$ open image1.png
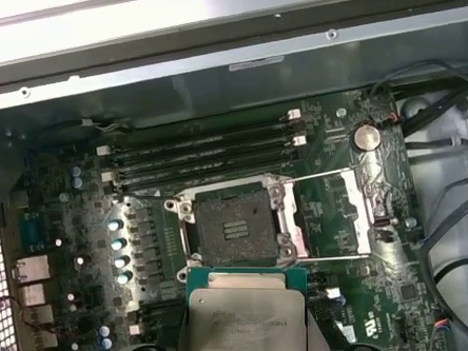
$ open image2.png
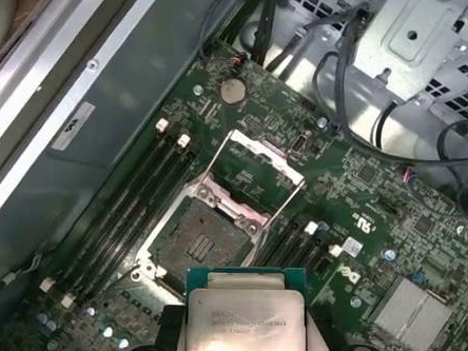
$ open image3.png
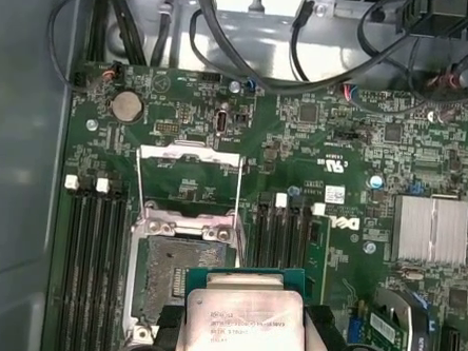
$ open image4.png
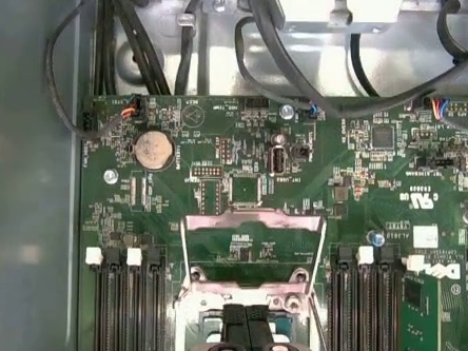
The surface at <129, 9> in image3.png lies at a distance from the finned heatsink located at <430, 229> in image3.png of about 26.0 cm.
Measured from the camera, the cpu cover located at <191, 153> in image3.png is 28.2 cm away.
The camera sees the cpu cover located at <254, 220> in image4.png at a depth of 22.0 cm.
